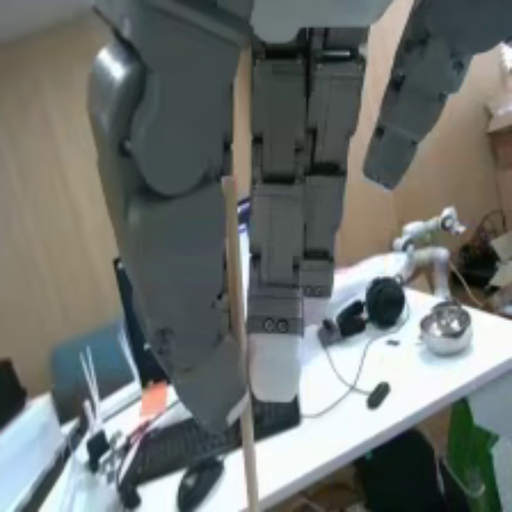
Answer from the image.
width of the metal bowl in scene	11.7 cm
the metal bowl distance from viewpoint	71.1 cm
